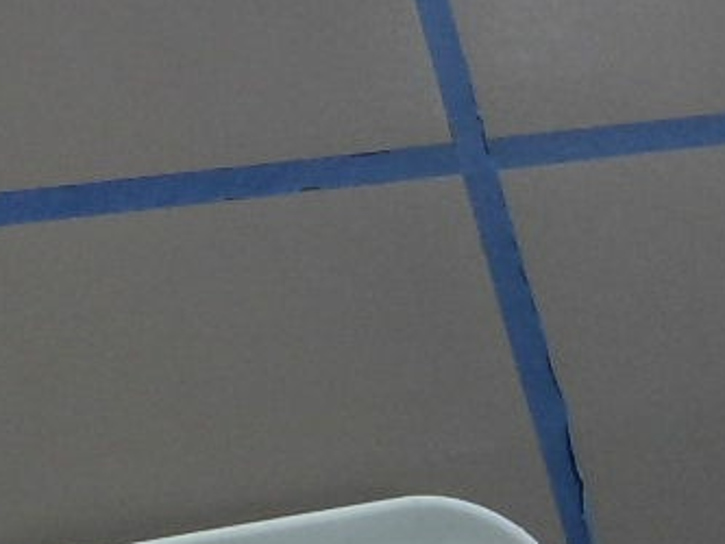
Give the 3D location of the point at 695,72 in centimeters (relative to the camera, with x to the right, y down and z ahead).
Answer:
(9.7, -5.8, 31.3)

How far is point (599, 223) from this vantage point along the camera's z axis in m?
0.29

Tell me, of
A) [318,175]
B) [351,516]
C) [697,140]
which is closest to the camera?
[351,516]

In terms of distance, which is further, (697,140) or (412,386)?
(697,140)

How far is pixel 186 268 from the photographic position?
25.9 centimetres

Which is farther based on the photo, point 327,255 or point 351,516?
point 327,255

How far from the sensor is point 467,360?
10.30 inches

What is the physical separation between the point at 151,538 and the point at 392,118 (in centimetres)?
13.3

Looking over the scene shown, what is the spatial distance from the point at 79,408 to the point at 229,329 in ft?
0.14

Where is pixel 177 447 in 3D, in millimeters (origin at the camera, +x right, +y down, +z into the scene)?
(-44, 42, 239)

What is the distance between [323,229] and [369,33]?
65mm

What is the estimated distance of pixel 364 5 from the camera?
0.30 metres

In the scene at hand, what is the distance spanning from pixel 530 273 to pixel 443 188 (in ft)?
0.11

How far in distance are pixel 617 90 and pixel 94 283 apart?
0.16 metres

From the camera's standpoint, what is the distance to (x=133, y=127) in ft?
0.89

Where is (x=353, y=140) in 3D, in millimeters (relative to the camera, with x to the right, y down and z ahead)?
(-3, -36, 283)

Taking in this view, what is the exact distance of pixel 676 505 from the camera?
255 millimetres

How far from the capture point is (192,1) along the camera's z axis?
11.53 inches

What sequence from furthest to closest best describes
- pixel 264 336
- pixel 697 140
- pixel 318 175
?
pixel 697 140, pixel 318 175, pixel 264 336

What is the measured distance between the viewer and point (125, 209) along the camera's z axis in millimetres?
262

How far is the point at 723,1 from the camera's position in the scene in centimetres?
32.6

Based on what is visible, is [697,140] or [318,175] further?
[697,140]

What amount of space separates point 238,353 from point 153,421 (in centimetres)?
2.7
